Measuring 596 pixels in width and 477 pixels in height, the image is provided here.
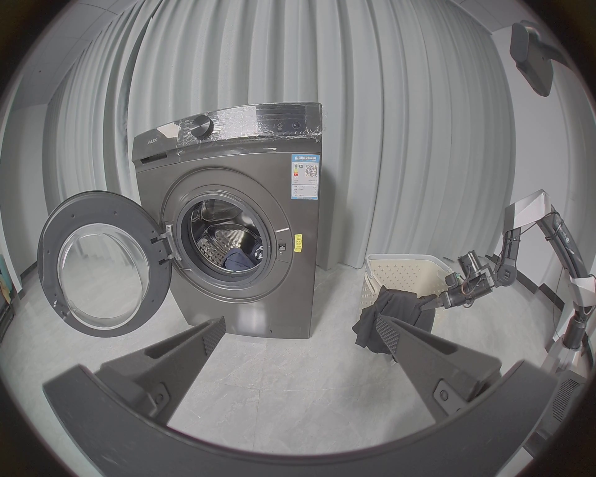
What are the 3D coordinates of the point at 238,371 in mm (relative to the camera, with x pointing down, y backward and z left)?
(522, -488, 232)

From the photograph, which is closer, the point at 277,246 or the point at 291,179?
the point at 291,179

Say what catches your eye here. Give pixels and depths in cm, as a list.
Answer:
- washing machine (304, 279): 49.6 cm

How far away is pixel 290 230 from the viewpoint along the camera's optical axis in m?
0.44

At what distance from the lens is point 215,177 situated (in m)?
0.39

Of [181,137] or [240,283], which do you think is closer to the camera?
[181,137]

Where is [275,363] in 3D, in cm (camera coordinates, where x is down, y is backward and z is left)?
(50.2, -53.7, 9.0)

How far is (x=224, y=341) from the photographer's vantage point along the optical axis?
1.989ft

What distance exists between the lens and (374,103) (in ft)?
2.32

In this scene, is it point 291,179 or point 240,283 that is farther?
point 240,283

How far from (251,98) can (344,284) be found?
128.9 cm

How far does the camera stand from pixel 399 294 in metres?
0.41

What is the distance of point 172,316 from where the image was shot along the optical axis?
678 millimetres

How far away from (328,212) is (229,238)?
0.60 meters

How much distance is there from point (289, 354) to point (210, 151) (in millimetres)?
765

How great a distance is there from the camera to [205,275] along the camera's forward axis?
0.52 m

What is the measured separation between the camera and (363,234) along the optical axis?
1.04m

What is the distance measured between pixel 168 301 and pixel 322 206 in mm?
1125
